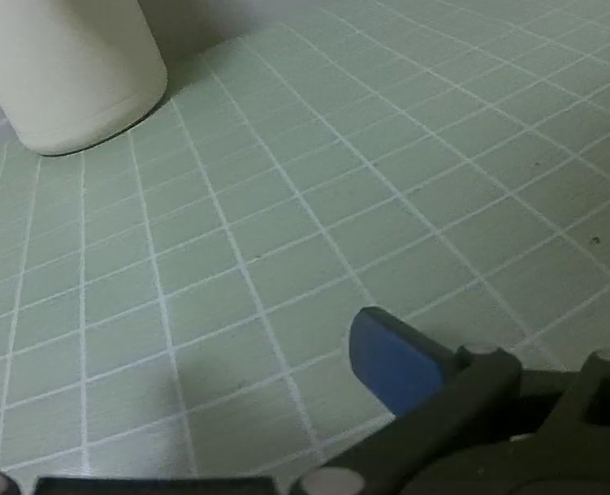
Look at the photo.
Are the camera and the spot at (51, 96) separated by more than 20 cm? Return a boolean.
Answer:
true
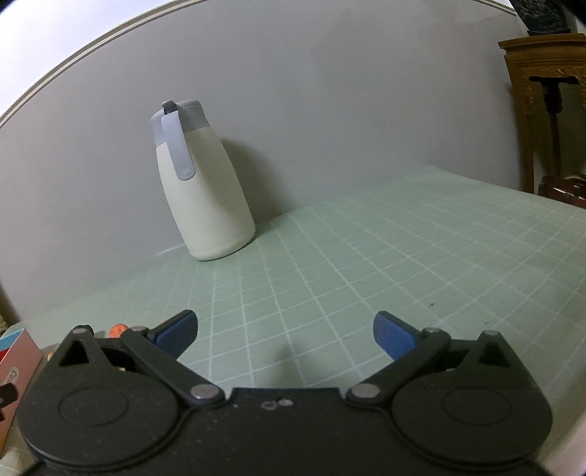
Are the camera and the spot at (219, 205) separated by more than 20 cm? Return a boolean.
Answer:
true
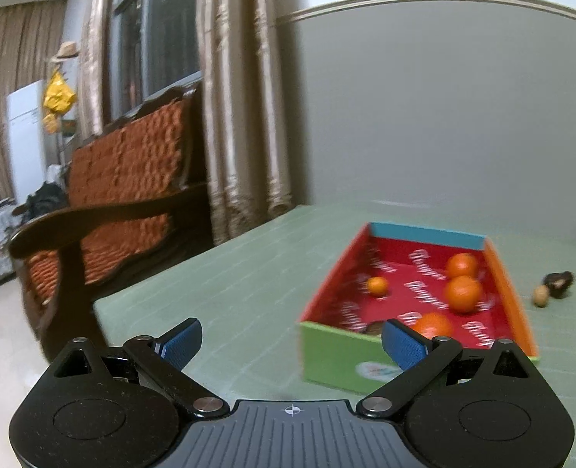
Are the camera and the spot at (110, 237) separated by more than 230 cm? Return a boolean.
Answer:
false
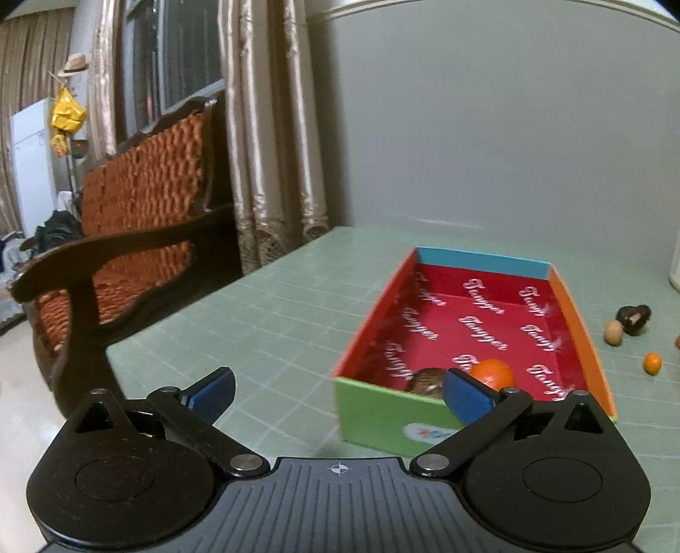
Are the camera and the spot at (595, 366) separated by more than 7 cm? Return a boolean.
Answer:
true
